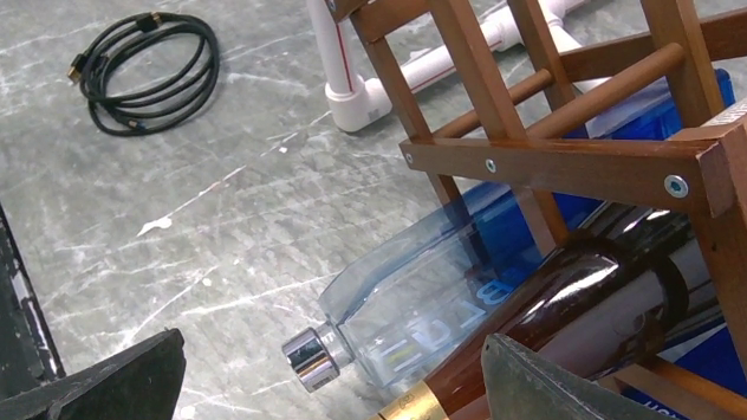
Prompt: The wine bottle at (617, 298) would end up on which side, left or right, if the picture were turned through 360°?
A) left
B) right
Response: B) right

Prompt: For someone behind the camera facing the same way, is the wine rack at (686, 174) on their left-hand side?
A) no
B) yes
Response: A) no

